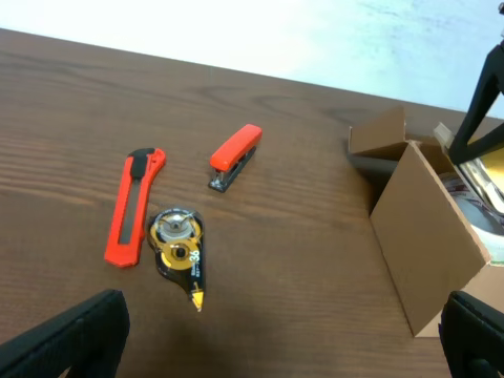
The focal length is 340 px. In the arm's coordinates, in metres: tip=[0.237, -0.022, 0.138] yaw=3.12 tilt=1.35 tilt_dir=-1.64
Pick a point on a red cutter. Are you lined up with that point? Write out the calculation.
Red cutter: pixel (145, 162)
Going straight down, the gripper lands: below the picture
Error right in the picture ≈ -0.111 m
Error up in the picture ≈ 0.230 m
Picture right, in the arm's axes = (cos(yaw), sin(yaw)) = (cos(3.12), sin(3.12)) = (-1.000, 0.022)
Picture up, in the arm's axes = (-sin(yaw), cos(yaw)) = (-0.022, -1.000)
Move = error right * picture right + error up * picture up = -0.111 * (-1.000, 0.022) + 0.230 * (-0.022, -1.000) = (0.106, -0.232) m
New position = tip + move = (0.237, -0.022) + (0.106, -0.232) = (0.343, -0.254) m
Distance to move = sqrt(0.106^2 + (-0.232)^2) = 0.255 m
Lined up (within 0.02 m)? 0.255 >= 0.02, so no
